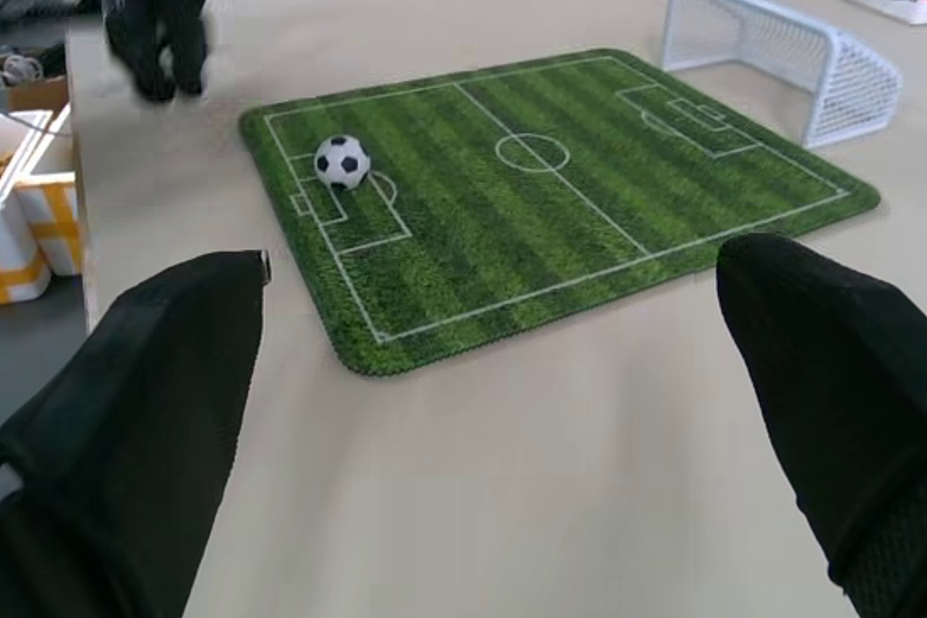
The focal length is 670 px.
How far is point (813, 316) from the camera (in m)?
0.076
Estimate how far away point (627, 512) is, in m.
0.158
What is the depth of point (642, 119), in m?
0.334
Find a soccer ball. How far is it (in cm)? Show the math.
Location: (340, 161)
Edge pixels: (314, 162), (370, 162)
Span in the image = 370 - 314 = 56 px
Physical span ≈ 2.3 cm
Distance from the camera = focal length * physical span / span in the image = 670 * 2.3 / 56 = 27.5 cm
